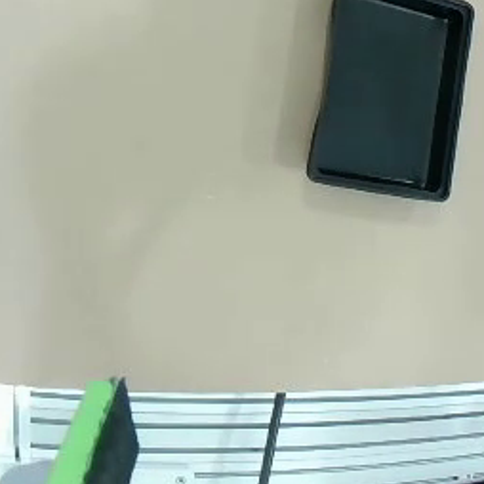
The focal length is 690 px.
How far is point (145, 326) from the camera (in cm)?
55.8
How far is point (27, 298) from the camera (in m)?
0.524
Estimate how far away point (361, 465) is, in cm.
78.0
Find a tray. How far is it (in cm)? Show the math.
Position in the image: (397, 35)
Edge pixels: (327, 75), (462, 96)
Apparent span = √((462 - 327)² + (96 - 75)²) = 137 px
True span ≈ 12.8 cm
Depth = focal length · true span / apparent span = 690 · 12.8 / 137 = 64.5 cm
